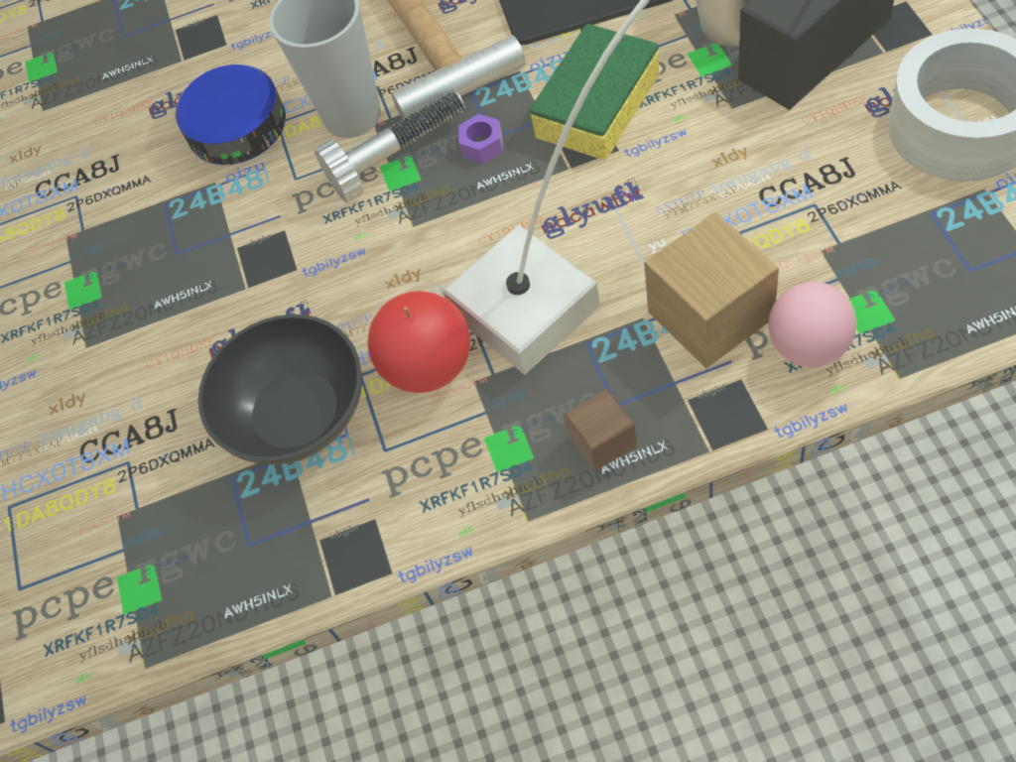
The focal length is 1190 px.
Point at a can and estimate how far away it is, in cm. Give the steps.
Location: (230, 114)
Endpoints: (185, 137), (277, 91)
Apparent size = sqrt((277 - 185)^2 + (137 - 91)^2) = 103 px
Real size ≈ 8.3 cm
Distance = focal length * real size / apparent size = 1190 * 8.3 / 103 = 95.9 cm
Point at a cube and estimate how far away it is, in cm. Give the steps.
Location: (600, 430)
Endpoints: (584, 402), (618, 457)
Apparent size = sqrt((618 - 584)^2 + (457 - 402)^2) = 65 px
Real size ≈ 4.3 cm
Distance = focal length * real size / apparent size = 1190 * 4.3 / 65 = 78.7 cm
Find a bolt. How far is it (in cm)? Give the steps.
Location: (382, 145)
Endpoints: (328, 177), (460, 98)
Apparent size = sqrt((460 - 328)^2 + (177 - 98)^2) = 154 px
Real size ≈ 12.5 cm
Distance = focal length * real size / apparent size = 1190 * 12.5 / 154 = 96.6 cm
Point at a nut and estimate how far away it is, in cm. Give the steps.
Location: (479, 130)
Endpoints: (481, 115), (481, 162)
Apparent size = 162 - 115 = 47 px
Real size ≈ 3.9 cm
Distance = focal length * real size / apparent size = 1190 * 3.9 / 47 = 98.7 cm
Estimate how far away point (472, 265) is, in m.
0.85
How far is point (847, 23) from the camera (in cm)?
90.1
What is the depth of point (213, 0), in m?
1.08
